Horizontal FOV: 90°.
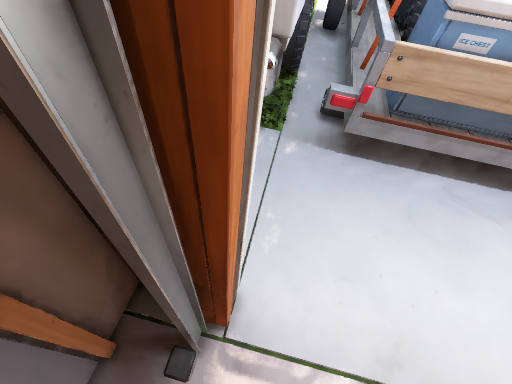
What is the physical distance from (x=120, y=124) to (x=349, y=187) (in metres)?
1.19

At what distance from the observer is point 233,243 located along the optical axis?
413 mm

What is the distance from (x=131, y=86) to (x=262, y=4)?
127 millimetres

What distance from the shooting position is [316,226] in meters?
1.08

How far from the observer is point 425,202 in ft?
3.99

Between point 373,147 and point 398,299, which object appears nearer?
point 398,299

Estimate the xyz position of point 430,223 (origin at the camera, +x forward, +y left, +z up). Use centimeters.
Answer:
(114.2, -78.1, -14.1)

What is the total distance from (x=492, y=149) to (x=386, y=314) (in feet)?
2.94

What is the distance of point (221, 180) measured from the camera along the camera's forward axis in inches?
9.80

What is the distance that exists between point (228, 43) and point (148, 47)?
54 mm

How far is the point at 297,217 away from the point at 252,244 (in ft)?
0.77

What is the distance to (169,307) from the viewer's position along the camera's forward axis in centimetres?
35.4

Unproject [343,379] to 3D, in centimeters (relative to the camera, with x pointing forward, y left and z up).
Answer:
(75.6, -25.9, -55.5)

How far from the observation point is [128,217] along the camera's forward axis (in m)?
0.22

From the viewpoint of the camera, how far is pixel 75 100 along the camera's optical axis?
0.14 meters

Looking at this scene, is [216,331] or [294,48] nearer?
[216,331]

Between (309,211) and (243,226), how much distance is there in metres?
0.69

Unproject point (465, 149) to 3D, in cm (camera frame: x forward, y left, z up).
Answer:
(116.6, -95.7, 19.4)

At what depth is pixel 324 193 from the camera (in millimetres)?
1192

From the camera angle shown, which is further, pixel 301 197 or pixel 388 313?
pixel 301 197

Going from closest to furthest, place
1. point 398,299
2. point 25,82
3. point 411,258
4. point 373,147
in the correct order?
1. point 25,82
2. point 398,299
3. point 411,258
4. point 373,147

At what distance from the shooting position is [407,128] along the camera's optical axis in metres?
1.15

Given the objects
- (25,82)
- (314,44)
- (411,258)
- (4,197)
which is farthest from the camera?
(314,44)
